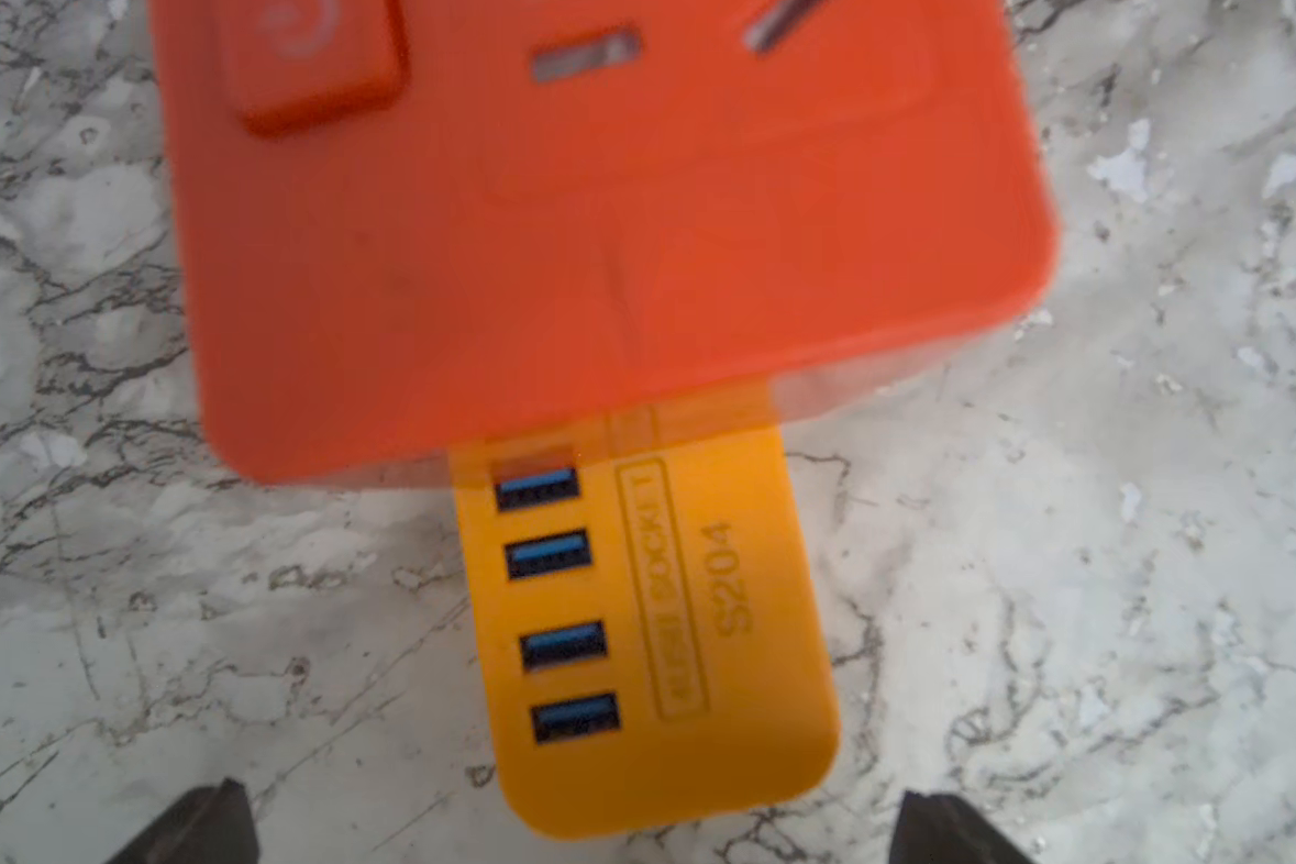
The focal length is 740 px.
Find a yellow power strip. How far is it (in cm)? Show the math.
Pixel: (639, 579)
Edges: (478, 651), (811, 590)
Span in pixels = sqrt((811 - 478)^2 + (651 - 590)^2) = 339 px
Real span ≈ 4.8 cm
Depth = focal length * real span / span in pixels = 740 * 4.8 / 339 = 10.5 cm
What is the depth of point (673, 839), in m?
0.130
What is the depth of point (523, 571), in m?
0.109
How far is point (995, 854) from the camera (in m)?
0.078
